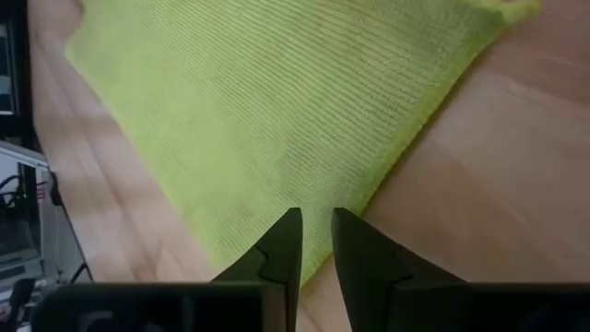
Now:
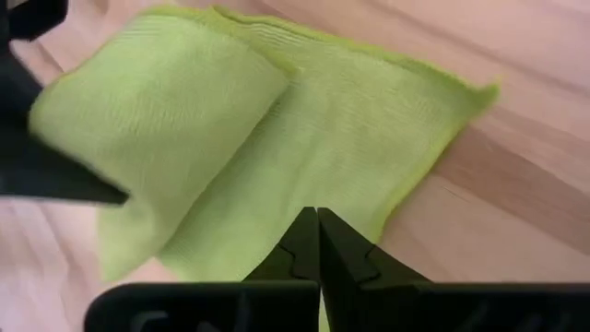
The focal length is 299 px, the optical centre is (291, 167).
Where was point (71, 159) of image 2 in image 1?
moved
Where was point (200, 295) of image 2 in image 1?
on the gripper
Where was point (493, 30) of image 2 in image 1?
out of view
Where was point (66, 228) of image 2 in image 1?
[115, 177]
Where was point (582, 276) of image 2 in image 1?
out of view
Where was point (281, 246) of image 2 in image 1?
on the gripper
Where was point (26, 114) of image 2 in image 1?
out of view
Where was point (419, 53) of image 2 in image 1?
out of view
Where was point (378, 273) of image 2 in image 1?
on the gripper
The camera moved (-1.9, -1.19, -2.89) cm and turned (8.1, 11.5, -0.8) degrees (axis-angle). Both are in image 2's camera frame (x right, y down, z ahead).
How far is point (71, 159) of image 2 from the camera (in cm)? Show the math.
Same point in image 1: it moved, so can't triangulate
Estimated depth ≈ 10.9 cm
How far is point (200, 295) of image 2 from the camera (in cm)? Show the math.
Same point in image 1: it moves with the camera, so can't triangulate
Estimated depth ≈ 3.5 cm
